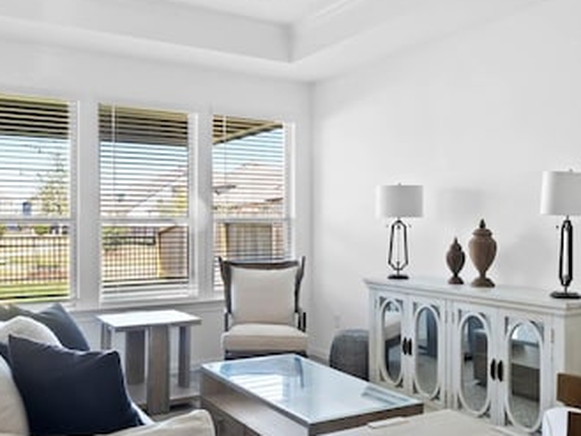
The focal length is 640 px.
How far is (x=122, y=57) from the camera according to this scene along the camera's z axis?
5.15 metres

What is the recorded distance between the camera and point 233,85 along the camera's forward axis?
5684 millimetres

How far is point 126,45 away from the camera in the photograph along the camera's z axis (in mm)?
4823

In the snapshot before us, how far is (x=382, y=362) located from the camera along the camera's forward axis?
4567 millimetres

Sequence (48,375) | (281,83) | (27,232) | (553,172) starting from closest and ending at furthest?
(48,375) → (553,172) → (27,232) → (281,83)

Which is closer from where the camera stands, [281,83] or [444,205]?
[444,205]

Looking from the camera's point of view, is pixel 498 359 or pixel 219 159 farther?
pixel 219 159

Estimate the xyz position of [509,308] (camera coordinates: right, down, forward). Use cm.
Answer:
(123, 51, 356)

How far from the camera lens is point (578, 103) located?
12.2 feet

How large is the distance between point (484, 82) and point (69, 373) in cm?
340

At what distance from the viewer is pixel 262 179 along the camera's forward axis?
235 inches

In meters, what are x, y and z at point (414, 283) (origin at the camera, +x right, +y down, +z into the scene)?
(0.84, 0.45, 4.34)

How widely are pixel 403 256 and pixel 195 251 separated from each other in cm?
181

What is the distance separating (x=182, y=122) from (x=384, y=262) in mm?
2098

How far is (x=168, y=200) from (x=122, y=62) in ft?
3.88

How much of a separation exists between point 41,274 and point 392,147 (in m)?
2.93

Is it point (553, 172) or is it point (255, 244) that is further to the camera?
point (255, 244)

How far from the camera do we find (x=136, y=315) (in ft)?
15.6

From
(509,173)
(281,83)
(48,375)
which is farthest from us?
(281,83)

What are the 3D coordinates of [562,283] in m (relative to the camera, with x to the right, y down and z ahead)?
(1.54, 0.37, 3.58)

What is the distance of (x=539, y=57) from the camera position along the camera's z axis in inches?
156

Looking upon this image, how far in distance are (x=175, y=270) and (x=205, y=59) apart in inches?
70.9

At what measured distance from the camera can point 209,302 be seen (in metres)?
5.59
